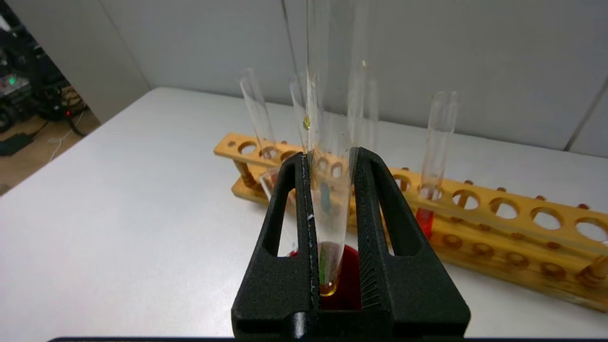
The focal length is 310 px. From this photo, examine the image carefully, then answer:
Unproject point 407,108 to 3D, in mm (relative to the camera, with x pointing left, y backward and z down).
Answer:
(-155, -472, -101)

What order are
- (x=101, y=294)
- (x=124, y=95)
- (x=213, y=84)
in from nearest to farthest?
(x=101, y=294)
(x=213, y=84)
(x=124, y=95)

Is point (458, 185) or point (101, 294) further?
point (101, 294)

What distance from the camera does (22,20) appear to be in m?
0.827

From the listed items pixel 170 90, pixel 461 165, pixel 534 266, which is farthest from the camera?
pixel 170 90

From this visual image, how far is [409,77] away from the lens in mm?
436

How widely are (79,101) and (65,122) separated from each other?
189mm

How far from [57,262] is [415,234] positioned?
47.0cm

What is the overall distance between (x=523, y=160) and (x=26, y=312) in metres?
0.627

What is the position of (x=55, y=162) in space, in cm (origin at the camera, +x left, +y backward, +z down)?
(45.6, -55.8, -2.2)

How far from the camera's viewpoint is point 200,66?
0.620 metres

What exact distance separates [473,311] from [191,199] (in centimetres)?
36.8

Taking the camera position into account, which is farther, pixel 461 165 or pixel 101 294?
pixel 461 165

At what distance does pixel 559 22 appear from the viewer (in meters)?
0.317

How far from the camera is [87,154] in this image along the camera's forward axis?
0.562 metres

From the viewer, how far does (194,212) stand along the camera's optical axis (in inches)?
16.73

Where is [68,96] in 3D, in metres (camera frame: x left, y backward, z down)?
(1.831, -2.362, -0.606)

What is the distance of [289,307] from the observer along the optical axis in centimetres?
7.7

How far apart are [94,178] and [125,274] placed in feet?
0.738

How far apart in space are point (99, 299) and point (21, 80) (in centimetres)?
290.9

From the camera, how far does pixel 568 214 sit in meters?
0.244

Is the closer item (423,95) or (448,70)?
(448,70)

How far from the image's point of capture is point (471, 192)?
0.900 feet
